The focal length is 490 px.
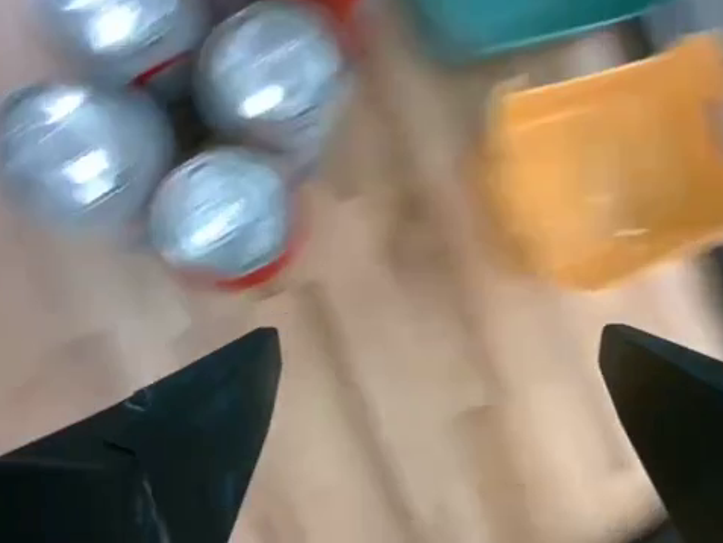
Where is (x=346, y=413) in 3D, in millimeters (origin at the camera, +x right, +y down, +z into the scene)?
(-10, 96, 339)

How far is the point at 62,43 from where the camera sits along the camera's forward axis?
0.213m

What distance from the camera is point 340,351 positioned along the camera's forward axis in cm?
34.0

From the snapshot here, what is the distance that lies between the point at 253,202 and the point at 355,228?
13.9 cm

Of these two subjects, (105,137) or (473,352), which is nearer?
(105,137)

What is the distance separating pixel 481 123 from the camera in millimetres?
368

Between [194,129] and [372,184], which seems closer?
[194,129]

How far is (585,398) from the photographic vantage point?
37.2 centimetres

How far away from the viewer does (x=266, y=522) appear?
326 millimetres

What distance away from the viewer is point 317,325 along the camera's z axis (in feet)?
1.110

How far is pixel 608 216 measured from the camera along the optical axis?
38.0cm

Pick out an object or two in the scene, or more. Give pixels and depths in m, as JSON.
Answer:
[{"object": "can tops", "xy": [220, 219], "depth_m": 0.210}]

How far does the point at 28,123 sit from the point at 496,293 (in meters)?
0.290

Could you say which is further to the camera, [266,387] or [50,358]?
[50,358]

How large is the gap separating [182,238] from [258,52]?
8.7 centimetres

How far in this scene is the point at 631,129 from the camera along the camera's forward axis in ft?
1.269

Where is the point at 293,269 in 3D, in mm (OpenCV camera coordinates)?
(-45, -2, 338)

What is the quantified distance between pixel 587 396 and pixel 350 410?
0.613ft
